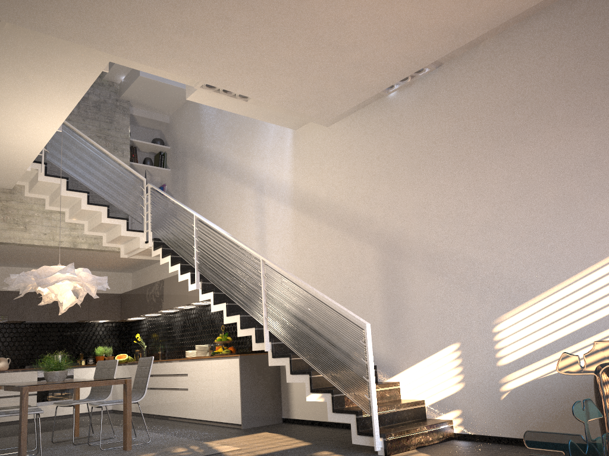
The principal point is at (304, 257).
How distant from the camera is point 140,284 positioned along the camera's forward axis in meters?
10.6

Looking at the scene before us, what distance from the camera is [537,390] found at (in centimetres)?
420

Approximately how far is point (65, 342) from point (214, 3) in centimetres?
796

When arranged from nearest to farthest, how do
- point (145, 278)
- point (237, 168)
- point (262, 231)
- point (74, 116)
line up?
point (262, 231)
point (237, 168)
point (74, 116)
point (145, 278)

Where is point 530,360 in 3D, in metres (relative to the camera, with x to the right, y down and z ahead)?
(1.83, 0.84, 4.26)

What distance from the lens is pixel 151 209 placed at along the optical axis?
8050 mm

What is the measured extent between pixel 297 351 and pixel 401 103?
9.14ft

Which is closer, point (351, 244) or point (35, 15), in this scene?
point (35, 15)

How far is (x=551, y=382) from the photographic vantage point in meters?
4.13

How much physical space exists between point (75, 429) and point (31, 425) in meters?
2.39

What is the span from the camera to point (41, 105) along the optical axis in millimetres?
5467

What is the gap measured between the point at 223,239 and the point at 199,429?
7.84 feet

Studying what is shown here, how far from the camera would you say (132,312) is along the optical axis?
9.89 metres

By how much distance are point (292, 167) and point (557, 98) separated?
3.47 metres

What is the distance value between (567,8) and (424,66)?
4.04 feet

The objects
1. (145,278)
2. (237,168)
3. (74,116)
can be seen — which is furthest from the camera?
(145,278)

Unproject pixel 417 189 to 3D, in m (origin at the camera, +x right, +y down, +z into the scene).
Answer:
(1.13, -0.68, 5.29)

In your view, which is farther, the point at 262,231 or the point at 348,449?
the point at 262,231

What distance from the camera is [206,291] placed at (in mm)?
6635

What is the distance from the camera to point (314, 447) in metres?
4.80

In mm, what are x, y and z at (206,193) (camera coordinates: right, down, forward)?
(-1631, -1047, 8725)

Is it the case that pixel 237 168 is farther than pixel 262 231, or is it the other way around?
pixel 237 168

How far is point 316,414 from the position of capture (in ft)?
20.5
